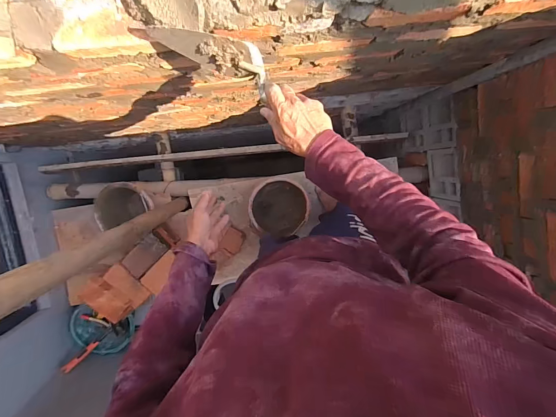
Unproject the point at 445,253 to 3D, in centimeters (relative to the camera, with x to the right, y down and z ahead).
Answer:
(19.0, 5.0, 33.7)

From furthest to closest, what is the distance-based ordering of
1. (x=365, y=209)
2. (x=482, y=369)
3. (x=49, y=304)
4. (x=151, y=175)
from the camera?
(x=151, y=175)
(x=49, y=304)
(x=365, y=209)
(x=482, y=369)

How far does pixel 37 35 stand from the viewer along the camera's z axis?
1.485 feet

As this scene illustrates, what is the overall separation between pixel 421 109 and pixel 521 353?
1220mm

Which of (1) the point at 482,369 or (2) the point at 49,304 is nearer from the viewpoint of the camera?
(1) the point at 482,369

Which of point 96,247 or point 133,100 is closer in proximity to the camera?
point 96,247

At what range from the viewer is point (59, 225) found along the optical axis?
135.8 cm

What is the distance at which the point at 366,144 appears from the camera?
1.613 m

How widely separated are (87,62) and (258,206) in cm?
86.0

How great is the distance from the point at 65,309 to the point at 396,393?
1.577 meters

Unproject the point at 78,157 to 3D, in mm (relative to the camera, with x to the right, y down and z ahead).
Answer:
(-1066, -274, 1589)

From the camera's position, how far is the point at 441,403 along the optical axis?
175mm

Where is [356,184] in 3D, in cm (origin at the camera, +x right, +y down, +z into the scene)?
(11.5, -3.5, 43.4)

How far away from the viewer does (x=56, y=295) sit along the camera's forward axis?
1.319 meters

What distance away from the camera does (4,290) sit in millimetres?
404

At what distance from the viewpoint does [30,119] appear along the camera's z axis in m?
0.839

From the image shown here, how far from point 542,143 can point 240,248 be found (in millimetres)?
1070

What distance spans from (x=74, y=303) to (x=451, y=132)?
174.4 centimetres

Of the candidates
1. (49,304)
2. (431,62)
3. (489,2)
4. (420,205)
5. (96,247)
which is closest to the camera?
(420,205)

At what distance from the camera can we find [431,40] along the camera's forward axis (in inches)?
24.22

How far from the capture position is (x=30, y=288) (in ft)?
1.459

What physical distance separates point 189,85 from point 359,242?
1.775ft

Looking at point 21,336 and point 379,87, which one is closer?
point 379,87
